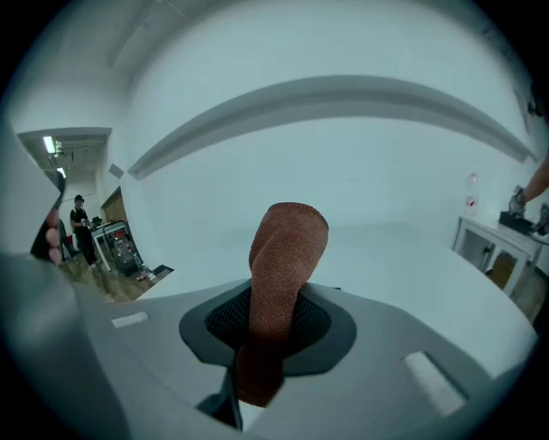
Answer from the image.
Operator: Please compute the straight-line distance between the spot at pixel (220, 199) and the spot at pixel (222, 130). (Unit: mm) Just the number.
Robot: 456
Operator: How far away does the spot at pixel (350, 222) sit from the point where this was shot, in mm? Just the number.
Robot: 636
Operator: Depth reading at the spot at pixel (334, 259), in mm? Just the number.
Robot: 384
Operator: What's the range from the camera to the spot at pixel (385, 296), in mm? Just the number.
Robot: 220
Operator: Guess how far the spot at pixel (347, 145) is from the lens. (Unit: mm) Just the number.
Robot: 545
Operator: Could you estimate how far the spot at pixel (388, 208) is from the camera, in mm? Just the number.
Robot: 558
